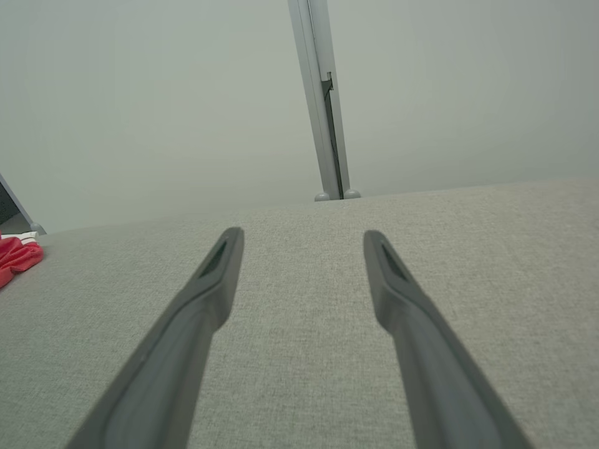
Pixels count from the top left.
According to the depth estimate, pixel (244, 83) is 63.0cm from the camera.
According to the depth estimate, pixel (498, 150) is 59.5cm from the camera.
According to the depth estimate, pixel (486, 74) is 53.1cm from the camera.
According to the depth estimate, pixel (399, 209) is 36.8cm from the camera.
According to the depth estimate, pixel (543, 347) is 18.3cm from the camera.
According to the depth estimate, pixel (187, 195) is 81.0cm from the camera.
